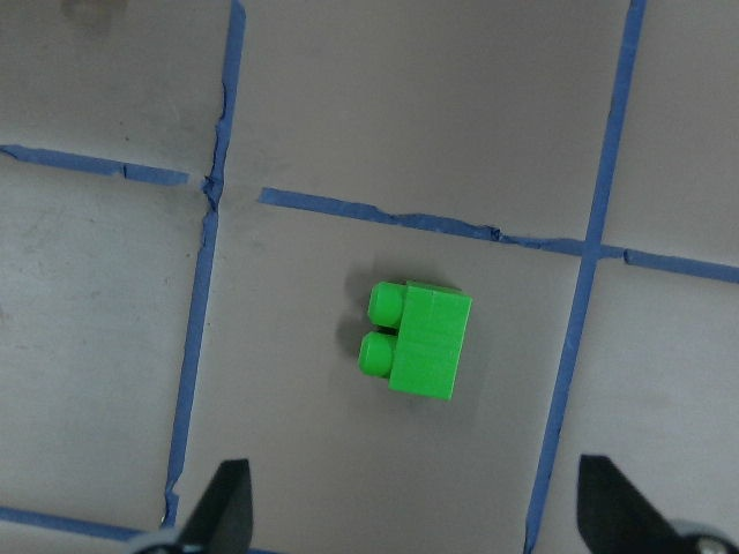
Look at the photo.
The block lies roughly 15.2 cm from the fingertips.
